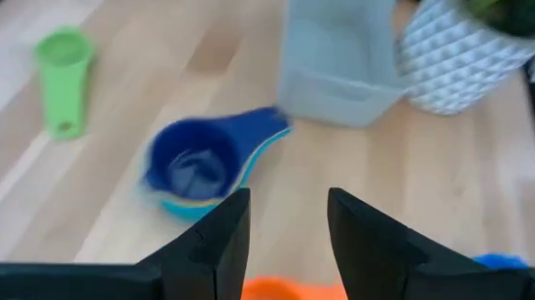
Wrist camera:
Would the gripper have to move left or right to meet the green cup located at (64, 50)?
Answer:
left
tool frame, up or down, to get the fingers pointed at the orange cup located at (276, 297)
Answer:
down
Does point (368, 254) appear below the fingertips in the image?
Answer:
yes
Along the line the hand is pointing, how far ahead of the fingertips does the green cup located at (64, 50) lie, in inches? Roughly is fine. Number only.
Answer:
10
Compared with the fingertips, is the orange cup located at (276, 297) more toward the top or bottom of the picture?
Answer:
bottom
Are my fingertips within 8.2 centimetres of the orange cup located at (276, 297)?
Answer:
no
